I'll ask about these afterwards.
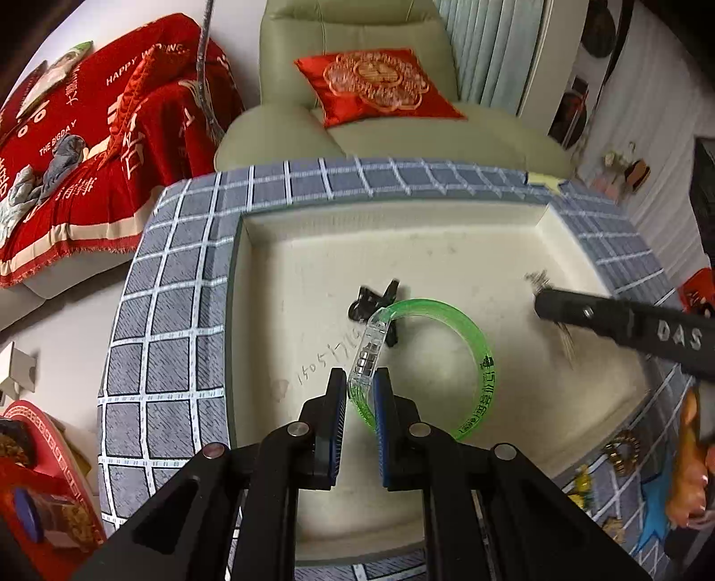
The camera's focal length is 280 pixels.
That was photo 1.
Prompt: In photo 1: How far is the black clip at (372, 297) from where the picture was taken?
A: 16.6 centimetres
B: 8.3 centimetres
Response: A

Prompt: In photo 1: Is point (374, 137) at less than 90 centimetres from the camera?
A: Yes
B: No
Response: A

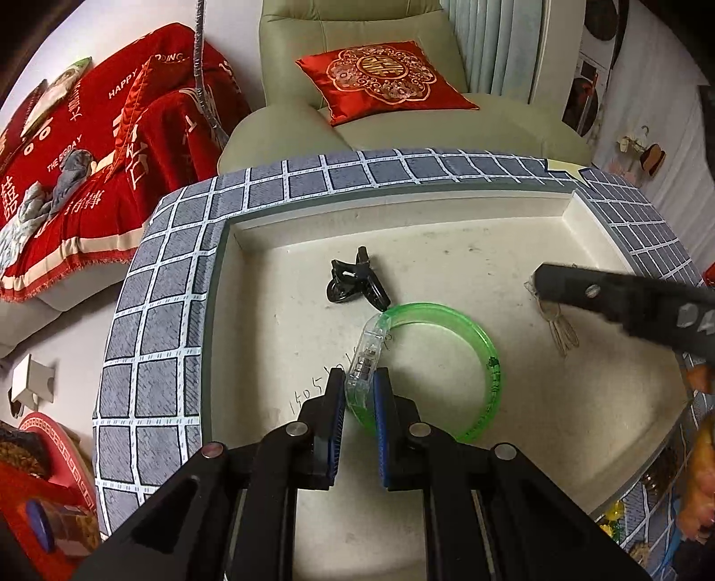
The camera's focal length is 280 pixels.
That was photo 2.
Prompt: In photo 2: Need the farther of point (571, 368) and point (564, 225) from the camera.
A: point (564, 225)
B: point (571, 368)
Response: A

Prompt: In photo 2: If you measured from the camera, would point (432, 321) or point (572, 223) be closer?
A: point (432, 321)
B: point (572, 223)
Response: A

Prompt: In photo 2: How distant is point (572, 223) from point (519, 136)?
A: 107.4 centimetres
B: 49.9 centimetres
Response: B

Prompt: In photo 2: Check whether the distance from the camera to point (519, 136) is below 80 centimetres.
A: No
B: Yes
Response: B

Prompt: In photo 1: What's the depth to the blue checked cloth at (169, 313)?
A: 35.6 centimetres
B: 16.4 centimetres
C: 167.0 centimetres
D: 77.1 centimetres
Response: B

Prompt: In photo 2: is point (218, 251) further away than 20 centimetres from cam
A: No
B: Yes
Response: A

